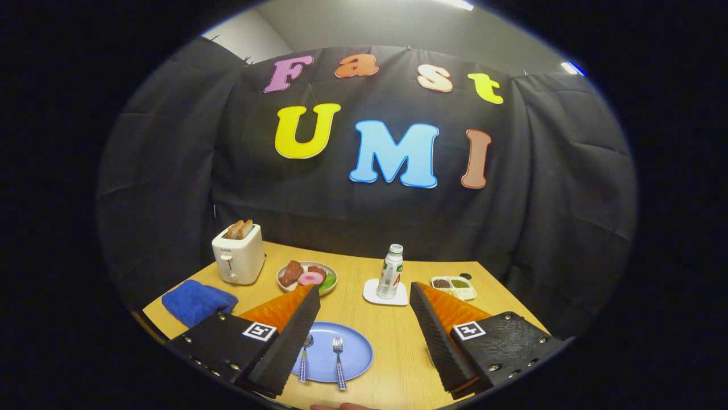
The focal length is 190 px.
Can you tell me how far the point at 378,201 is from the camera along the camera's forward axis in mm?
733

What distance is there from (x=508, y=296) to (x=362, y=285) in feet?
1.781

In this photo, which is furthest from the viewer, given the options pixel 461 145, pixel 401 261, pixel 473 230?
pixel 473 230

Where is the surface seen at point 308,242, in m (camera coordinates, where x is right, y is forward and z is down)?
(-0.273, 0.802, 0.157)

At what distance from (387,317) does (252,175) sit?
2.800 feet

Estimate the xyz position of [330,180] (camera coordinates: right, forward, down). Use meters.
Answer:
(-0.156, 0.725, -0.146)

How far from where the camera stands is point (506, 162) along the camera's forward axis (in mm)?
639

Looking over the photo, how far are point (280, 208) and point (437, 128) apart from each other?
30.40 inches

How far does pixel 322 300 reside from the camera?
1.583ft

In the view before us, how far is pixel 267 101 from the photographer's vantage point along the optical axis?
64.7 centimetres

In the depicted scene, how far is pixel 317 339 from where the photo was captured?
311mm

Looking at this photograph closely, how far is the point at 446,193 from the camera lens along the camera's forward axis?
70.5 centimetres

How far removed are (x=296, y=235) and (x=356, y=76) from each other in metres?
0.868

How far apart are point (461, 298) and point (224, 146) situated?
4.275 ft

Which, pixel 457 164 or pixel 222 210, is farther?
pixel 222 210

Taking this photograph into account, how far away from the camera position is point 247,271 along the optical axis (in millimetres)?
462

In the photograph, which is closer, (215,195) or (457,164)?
(457,164)

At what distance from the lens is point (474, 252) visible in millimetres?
760

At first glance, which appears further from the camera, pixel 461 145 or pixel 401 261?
pixel 461 145

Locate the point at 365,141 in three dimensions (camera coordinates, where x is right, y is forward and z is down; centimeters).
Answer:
(-1.2, 67.7, -31.6)

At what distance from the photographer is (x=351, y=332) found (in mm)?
337

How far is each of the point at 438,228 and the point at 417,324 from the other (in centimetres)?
46.8

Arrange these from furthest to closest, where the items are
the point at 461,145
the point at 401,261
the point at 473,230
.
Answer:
1. the point at 473,230
2. the point at 461,145
3. the point at 401,261
